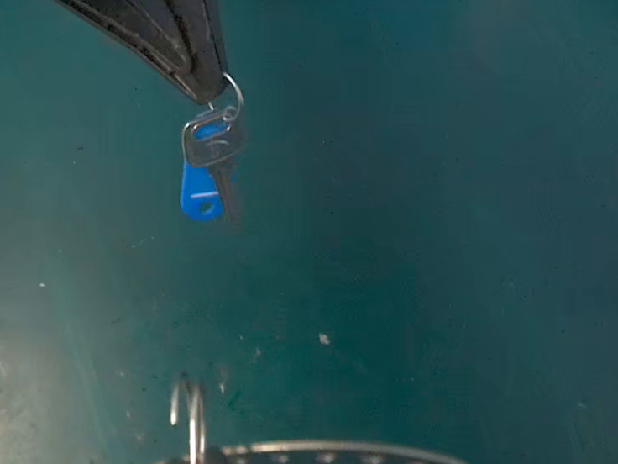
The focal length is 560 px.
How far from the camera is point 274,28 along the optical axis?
0.482 meters

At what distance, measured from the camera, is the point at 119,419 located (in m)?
0.300

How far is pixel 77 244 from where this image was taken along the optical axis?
0.350m

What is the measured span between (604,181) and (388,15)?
8.00 inches

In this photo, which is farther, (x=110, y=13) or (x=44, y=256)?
(x=44, y=256)

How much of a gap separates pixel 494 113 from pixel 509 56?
64 millimetres

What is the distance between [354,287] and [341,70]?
0.182m

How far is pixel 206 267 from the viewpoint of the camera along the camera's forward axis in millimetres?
354

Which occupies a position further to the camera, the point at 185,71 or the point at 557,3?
the point at 557,3

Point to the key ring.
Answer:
[212, 144]

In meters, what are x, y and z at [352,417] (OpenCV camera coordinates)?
(0.018, 0.089, 0.321)

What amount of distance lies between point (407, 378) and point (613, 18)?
1.194 feet

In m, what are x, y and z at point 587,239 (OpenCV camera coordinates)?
(0.164, 0.001, 0.400)

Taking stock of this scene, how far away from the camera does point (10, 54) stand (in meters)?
0.434

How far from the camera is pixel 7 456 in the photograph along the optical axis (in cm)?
28.1

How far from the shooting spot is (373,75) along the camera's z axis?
0.462 metres

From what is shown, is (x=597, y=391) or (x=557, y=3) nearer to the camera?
(x=597, y=391)

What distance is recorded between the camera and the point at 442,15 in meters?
0.510
